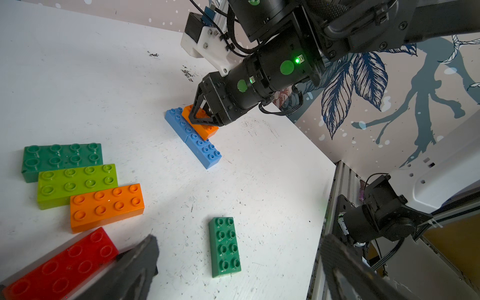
Input: You're looking through the wrist camera. How would you move to aim straight at the loose dark green brick seen at <224, 246>?
Output: left by 18 mm / down by 116 mm
Input: left or right of the jaws: the blue bricks seen at <193, 140>
Output: left
Input: How deep is the blue bricks seen at <193, 140> relative to the fingertips, in the gripper's pointing direction?
Output: 214 mm
Input: what's the forward distance to the loose dark green brick seen at <224, 246> from the fingertips along the gripper's axis
Output: 76 mm
